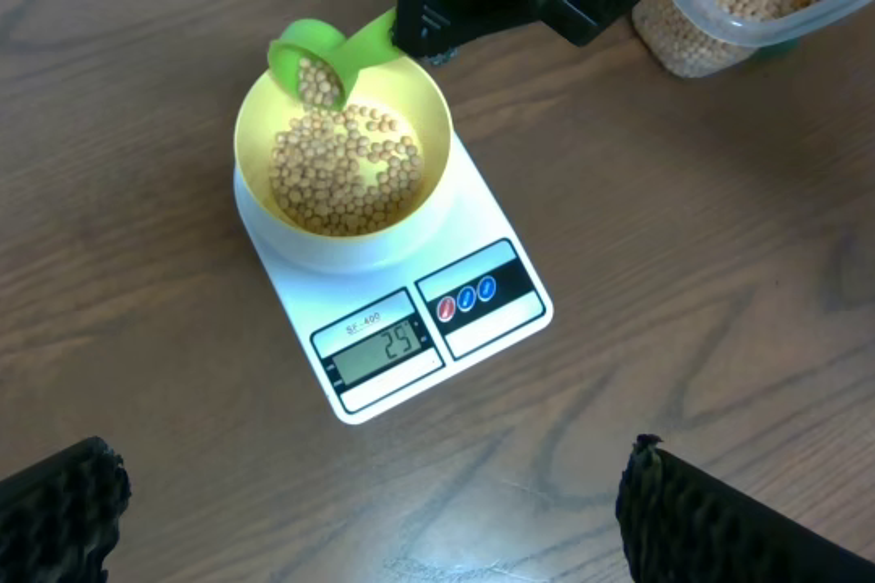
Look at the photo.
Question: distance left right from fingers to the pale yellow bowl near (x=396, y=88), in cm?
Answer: right by 1 cm

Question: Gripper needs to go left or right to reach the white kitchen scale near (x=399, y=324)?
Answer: right

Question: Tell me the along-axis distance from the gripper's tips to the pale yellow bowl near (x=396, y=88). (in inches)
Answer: roughly 10 in

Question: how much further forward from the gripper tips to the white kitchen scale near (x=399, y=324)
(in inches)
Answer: roughly 8 in

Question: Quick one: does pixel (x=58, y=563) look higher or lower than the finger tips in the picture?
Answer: lower

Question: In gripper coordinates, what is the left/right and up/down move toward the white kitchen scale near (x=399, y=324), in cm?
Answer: right by 1 cm and down by 9 cm

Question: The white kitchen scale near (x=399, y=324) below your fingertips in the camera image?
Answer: no

